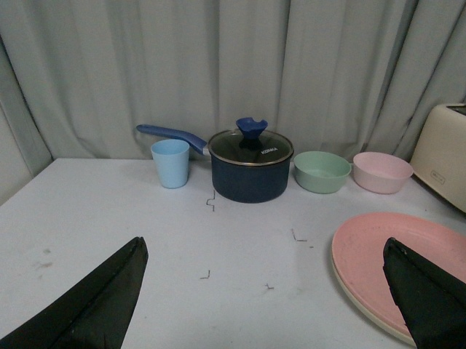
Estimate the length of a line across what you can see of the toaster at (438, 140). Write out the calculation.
True size ≈ 18.6 cm
Edges: (438, 105), (438, 193)
Size in the image = 193 − 105 = 88 px
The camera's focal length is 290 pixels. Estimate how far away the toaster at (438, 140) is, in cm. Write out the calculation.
Depth = focal length × true size ÷ size in the image = 290 × 18.6 ÷ 88 = 61.3 cm
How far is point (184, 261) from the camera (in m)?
0.442
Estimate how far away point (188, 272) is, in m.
0.423
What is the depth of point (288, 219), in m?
0.533
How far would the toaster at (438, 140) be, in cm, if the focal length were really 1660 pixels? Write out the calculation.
Depth = focal length × true size ÷ size in the image = 1660 × 18.6 ÷ 88 = 350.9 cm
